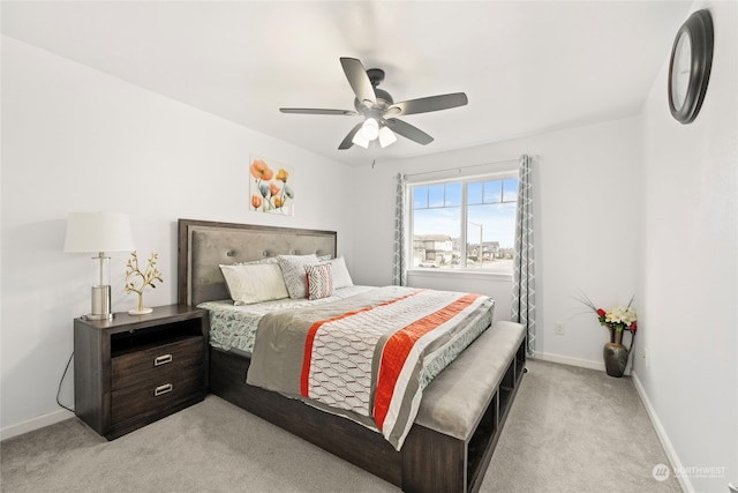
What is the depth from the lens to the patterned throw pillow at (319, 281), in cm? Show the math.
Opposite edges: (319, 263), (319, 299)
Actual span parallel to the image plane ≈ 35.1 cm
Span in the image = 299 − 263 = 36 px
Focal length ≈ 310 px
Depth = focal length × actual span / span in the image = 310 × 35.1 / 36 = 302.2 cm
